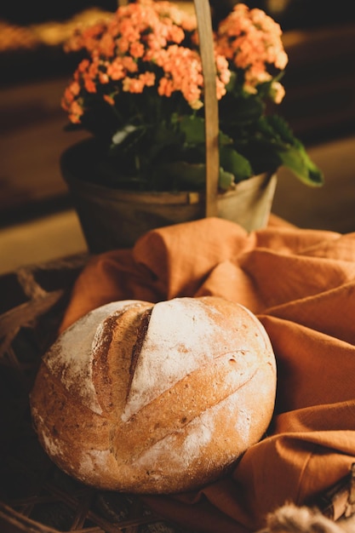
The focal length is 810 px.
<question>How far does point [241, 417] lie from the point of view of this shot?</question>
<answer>67.3 centimetres.</answer>
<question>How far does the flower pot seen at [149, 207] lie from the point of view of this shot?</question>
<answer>84.8 centimetres.</answer>
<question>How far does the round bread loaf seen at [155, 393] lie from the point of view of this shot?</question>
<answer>66.8 centimetres.</answer>
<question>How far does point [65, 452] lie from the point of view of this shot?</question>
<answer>67.5 centimetres.</answer>
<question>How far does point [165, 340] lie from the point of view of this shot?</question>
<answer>68.7 centimetres.</answer>
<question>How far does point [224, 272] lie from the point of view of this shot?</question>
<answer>81.5 centimetres.</answer>
